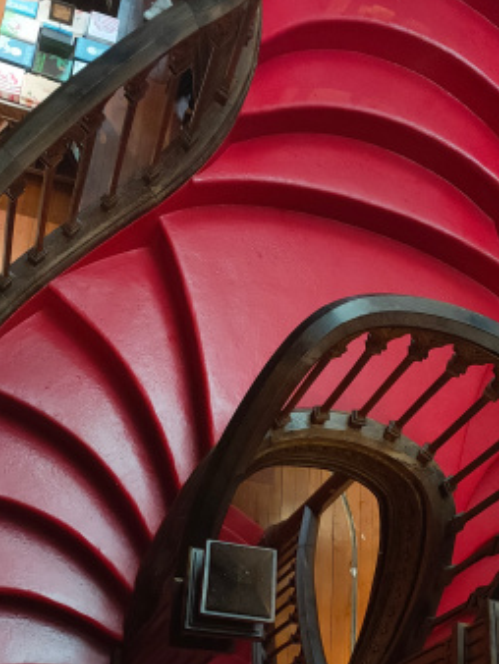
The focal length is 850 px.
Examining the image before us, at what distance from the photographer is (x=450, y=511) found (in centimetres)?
308

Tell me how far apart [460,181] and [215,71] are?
4.46 ft

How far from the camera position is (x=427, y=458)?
9.85 feet

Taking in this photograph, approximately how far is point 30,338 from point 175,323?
1.77 ft

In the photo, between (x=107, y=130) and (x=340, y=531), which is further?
(x=340, y=531)

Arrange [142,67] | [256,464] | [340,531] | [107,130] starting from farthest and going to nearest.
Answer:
[340,531], [107,130], [256,464], [142,67]

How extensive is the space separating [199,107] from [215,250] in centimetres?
54

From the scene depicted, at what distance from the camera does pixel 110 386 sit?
3.14 meters

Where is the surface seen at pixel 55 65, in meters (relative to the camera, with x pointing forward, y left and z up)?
(4.28, 0.90, 1.23)

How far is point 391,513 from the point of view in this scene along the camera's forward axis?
325 centimetres

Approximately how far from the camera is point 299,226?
11.9 feet

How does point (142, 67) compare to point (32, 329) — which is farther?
point (32, 329)

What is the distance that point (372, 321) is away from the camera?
210 centimetres

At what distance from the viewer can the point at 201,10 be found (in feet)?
8.19

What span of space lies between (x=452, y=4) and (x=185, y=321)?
1.81 metres

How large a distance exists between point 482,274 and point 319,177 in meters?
0.87

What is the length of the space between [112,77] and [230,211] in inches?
45.5

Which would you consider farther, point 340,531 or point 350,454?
point 340,531

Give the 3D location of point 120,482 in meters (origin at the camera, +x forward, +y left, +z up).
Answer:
(3.00, 0.45, -0.53)

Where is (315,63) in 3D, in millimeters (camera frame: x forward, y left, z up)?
(3606, -273, 1072)

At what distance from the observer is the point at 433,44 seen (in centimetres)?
363

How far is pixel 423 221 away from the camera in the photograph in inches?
143

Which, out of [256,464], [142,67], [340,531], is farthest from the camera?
[340,531]
